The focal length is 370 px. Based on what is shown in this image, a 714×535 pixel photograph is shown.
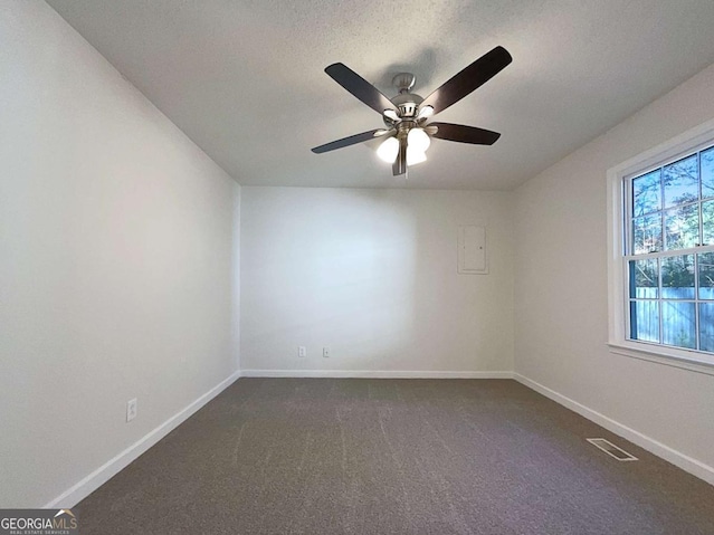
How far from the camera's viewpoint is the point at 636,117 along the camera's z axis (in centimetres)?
266

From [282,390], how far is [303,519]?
2.32 meters

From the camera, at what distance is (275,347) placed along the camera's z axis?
4599 mm

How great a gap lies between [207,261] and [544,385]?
3698 mm

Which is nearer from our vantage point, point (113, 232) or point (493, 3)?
point (493, 3)

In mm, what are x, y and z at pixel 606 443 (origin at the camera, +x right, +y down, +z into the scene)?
(1781, 1263, 2644)

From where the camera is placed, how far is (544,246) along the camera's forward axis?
397cm

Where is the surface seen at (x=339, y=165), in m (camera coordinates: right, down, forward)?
(-0.18, -1.05, 3.82)

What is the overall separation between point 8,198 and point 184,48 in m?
1.12

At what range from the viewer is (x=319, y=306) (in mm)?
4653

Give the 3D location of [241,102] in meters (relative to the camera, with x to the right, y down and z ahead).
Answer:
(-0.78, -1.13, 2.52)

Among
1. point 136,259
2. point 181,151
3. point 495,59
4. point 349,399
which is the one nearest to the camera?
point 495,59

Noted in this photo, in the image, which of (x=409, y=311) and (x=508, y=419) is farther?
(x=409, y=311)

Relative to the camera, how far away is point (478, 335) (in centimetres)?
469

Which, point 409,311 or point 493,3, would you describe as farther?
point 409,311

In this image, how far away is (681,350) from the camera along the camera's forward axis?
2.40 m

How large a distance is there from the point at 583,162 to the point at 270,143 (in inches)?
109

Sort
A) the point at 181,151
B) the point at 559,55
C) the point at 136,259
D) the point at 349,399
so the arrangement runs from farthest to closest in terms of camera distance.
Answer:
the point at 349,399 → the point at 181,151 → the point at 136,259 → the point at 559,55

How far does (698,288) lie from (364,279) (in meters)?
3.13

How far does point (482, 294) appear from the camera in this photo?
15.5 feet

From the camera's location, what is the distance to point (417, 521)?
1761 mm

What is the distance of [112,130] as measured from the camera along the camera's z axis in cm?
215

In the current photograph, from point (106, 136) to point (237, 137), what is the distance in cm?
117
